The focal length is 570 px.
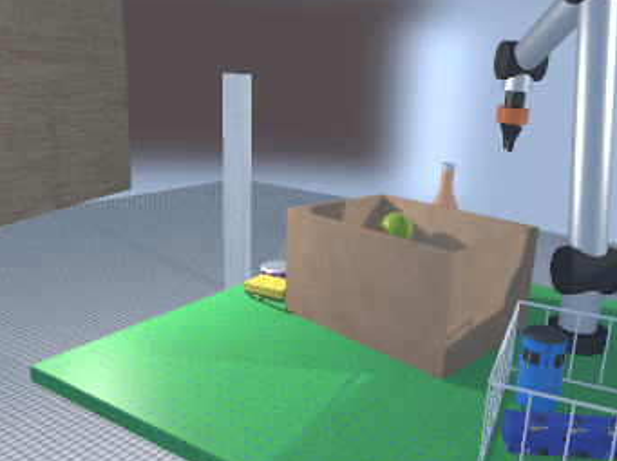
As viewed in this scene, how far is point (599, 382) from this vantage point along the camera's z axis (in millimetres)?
906

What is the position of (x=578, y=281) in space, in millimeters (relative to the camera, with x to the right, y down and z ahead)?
(492, 93, 999)

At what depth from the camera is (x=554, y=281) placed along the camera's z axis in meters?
1.07

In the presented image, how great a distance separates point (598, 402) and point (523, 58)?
0.80 meters

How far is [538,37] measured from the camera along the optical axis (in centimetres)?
120.4

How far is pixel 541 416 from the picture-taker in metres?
0.76

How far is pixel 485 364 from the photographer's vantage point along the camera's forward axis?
3.251 ft

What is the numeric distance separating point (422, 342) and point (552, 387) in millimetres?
220

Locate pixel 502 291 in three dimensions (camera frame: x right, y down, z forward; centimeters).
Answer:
(35.8, 11.4, 102.4)

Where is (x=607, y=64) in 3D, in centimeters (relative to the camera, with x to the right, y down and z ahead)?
(54.1, -30.1, 99.3)

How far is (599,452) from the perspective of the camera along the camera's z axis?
0.73 meters

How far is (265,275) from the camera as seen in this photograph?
1.34m

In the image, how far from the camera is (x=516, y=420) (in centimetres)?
75.5

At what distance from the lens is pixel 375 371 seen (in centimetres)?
96.2

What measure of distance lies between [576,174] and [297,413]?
2.176 feet
